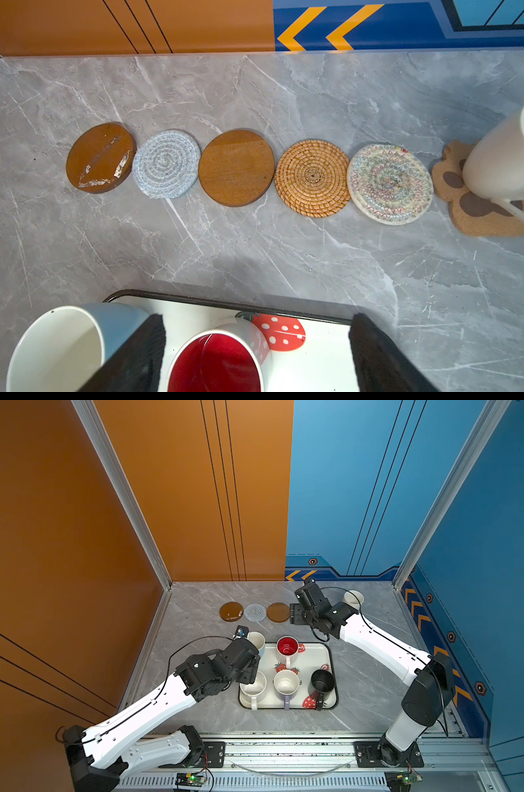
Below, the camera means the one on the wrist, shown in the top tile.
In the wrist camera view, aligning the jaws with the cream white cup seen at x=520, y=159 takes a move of 23.8 centimeters to the right and 1.1 centimeters up.
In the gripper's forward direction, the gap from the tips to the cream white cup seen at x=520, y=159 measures 14.2 centimeters.
